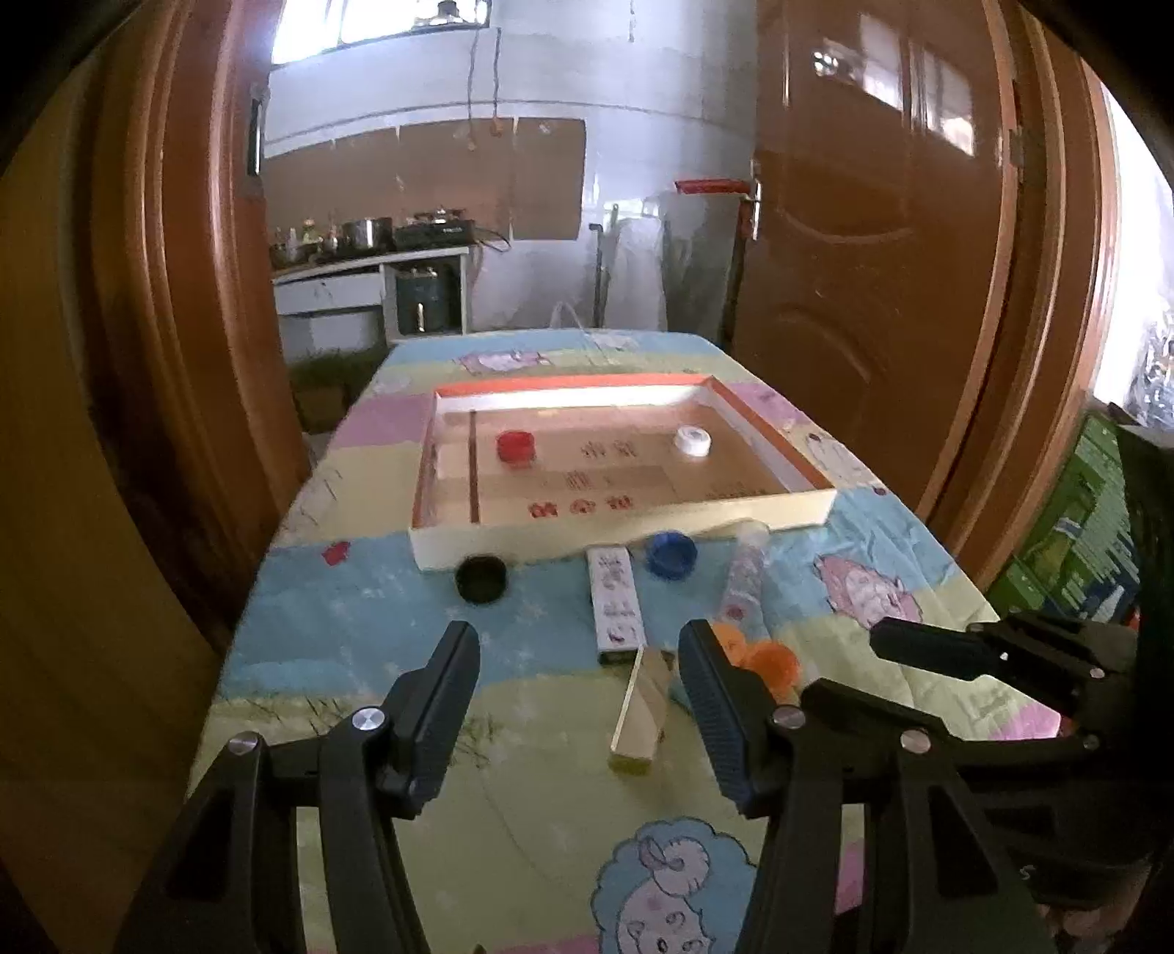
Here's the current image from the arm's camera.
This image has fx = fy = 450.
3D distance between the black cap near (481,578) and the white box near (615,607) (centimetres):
8
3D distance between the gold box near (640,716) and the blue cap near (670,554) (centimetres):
12
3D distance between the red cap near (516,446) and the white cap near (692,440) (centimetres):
15
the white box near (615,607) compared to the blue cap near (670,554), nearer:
white box
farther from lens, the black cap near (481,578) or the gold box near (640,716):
black cap
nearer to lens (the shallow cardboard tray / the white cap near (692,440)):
shallow cardboard tray
